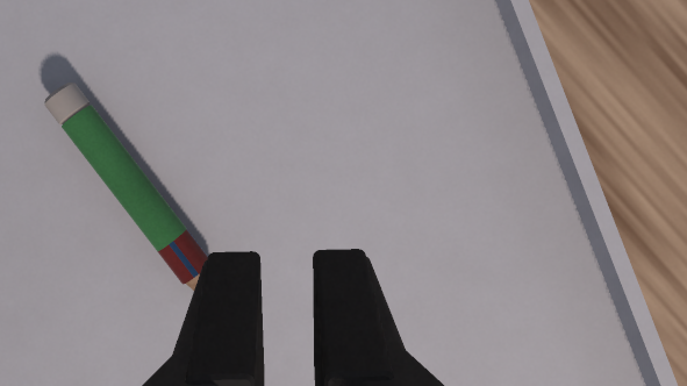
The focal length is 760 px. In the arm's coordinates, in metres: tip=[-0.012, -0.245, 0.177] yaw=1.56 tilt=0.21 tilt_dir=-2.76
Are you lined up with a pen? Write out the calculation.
Pen: at (127, 183)
Spot straight below the gripper: (310, 200)
Offset right in the picture ≈ -0.050 m
Offset up in the picture ≈ 0.007 m
Picture right, in the arm's axes = (cos(yaw), sin(yaw)) = (cos(1.56), sin(1.56)) = (0.011, 1.000)
Picture up, in the arm's axes = (-sin(yaw), cos(yaw)) = (-1.000, 0.011)
Move = offset right × picture right + offset up × picture up = -0.050 × (0.011, 1.000) + 0.007 × (-1.000, 0.011) = (-0.008, -0.050) m
New position = tip + move = (-0.012, -0.245) + (-0.008, -0.050) = (-0.020, -0.295) m
Distance to move = √((-0.008)² + (-0.050)²) = 0.051 m
Lined up (within 0.02 m)? 0.051 ≥ 0.02, so no
